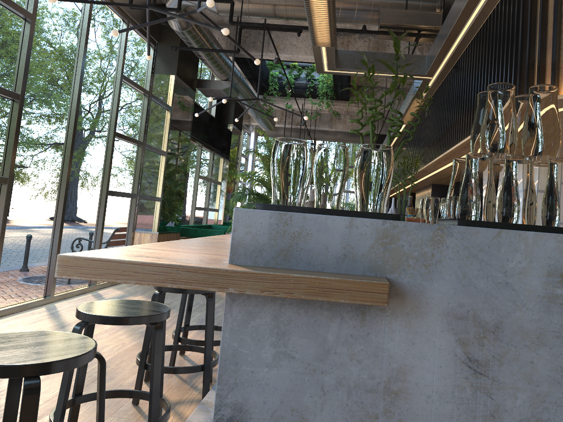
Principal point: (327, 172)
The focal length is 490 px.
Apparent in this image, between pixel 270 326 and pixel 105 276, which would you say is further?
pixel 270 326

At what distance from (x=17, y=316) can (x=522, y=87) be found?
16.5 ft

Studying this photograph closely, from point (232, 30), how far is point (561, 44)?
6.56m

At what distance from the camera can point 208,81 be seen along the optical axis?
874 centimetres

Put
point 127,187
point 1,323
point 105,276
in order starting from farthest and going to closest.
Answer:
1. point 127,187
2. point 1,323
3. point 105,276

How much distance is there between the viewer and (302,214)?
131cm

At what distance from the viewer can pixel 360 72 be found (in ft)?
12.1

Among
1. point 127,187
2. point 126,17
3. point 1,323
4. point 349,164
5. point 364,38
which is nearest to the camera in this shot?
point 1,323

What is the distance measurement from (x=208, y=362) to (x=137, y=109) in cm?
542

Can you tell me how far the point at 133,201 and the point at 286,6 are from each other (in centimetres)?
393

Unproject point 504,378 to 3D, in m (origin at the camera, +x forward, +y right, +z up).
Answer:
(1.26, 0.45, -0.53)

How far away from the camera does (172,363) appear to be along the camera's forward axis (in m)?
3.56

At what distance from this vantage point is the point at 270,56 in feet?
28.4

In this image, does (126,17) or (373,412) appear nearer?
(373,412)

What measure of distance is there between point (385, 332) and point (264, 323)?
320mm

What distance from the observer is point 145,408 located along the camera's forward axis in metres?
2.87

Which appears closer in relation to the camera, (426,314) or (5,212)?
(426,314)

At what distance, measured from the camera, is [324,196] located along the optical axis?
4.60 ft

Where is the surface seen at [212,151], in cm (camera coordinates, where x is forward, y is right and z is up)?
(1161, -275, 48)

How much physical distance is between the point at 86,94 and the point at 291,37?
146 inches

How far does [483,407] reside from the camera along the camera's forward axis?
125 centimetres

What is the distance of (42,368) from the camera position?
1444mm

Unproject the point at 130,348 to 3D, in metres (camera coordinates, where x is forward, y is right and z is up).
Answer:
(4.02, -1.63, -1.46)
